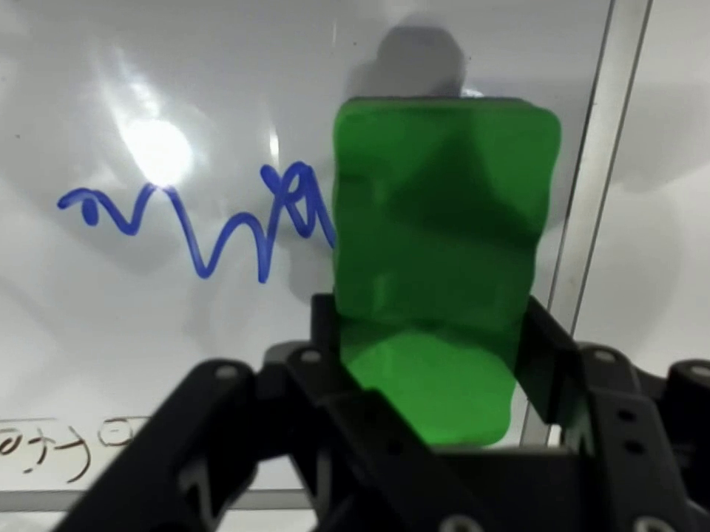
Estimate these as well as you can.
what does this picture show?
a black gripper holds a green block that looks like an eraser over a shiny whiteboard-like surface with a wavy blue marker line on it.

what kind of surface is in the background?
it's a glossy white surface like a whiteboard, with metal strips along its edges.

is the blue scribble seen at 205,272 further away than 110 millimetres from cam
Yes

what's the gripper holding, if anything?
a green eraser-like block

